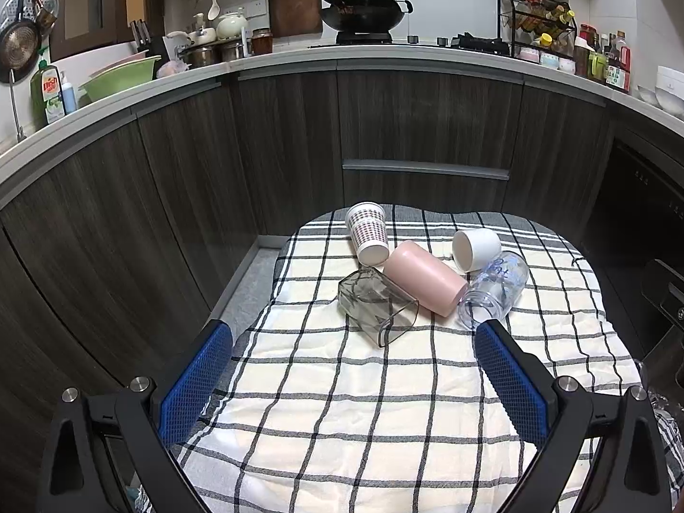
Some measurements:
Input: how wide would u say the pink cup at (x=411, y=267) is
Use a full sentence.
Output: The span of the pink cup at (x=411, y=267) from edge to edge is 6.1 cm.
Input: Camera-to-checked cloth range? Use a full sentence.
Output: Looking through the camera, the checked cloth is about 26.8 cm away.
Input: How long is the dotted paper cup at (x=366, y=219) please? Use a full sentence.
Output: Lengthwise, the dotted paper cup at (x=366, y=219) comes in at around 11.0 cm.
